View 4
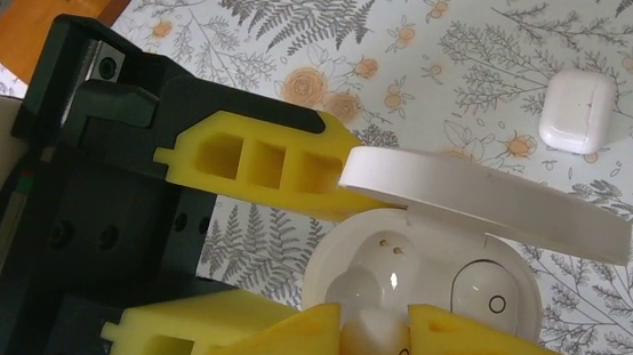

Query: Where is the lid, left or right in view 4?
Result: right
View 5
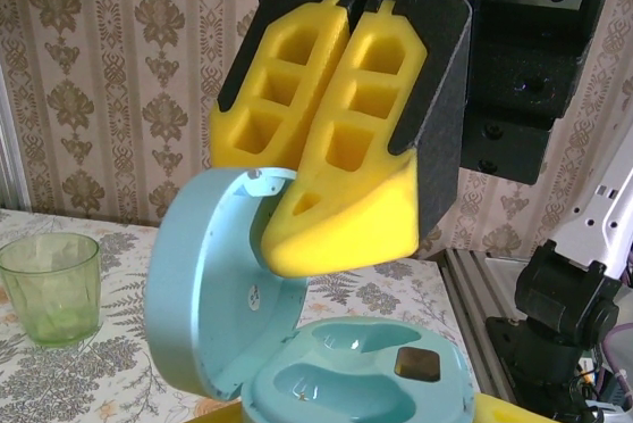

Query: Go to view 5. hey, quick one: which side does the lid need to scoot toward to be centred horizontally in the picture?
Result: right
